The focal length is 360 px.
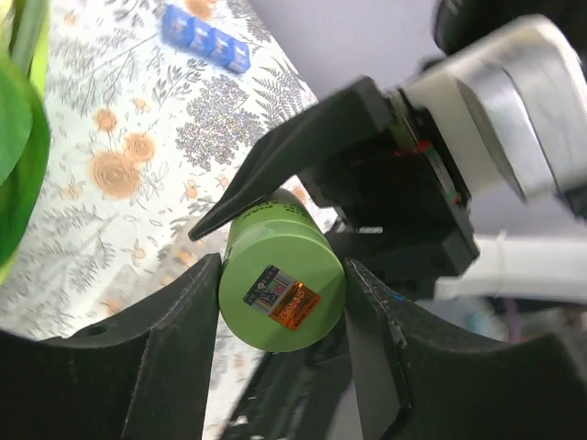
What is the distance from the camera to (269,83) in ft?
1.729

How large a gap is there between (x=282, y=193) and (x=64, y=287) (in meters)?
0.201

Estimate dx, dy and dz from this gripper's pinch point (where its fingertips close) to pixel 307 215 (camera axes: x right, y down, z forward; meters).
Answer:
(0.011, -0.021, 0.017)

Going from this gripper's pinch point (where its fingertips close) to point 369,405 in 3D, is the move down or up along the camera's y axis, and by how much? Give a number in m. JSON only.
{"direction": "down", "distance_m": 0.034}

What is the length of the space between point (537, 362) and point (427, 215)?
13.5cm

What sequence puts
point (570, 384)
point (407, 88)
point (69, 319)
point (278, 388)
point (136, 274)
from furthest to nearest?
point (278, 388) > point (136, 274) > point (69, 319) > point (407, 88) > point (570, 384)

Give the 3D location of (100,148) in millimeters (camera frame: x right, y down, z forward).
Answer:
(-172, -69, 330)

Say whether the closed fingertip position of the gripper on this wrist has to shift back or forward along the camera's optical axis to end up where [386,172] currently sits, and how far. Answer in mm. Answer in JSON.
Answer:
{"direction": "forward", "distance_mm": 21}

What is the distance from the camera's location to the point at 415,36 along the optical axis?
1.701 feet

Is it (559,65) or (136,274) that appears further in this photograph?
(136,274)

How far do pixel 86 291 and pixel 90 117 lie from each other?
0.527 ft

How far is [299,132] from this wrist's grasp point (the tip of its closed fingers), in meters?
0.060

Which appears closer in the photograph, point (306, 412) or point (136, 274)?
point (136, 274)

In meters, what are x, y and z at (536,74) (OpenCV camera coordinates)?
(0.067, -0.040, 0.095)

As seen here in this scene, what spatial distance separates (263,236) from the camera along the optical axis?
5.13 inches

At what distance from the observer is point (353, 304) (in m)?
0.126

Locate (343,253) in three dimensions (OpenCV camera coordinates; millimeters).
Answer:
(31, 16, 194)

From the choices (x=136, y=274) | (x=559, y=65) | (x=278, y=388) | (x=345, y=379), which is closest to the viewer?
(x=559, y=65)

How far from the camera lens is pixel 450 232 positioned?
15.8cm

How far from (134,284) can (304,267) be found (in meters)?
0.234

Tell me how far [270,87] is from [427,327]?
19.81 inches

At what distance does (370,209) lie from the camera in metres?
0.196

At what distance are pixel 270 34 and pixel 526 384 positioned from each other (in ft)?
2.016

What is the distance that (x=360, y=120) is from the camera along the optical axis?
0.466ft

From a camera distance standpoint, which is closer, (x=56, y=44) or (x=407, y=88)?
(x=407, y=88)

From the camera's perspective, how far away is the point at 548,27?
10.3 centimetres

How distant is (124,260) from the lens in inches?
12.45
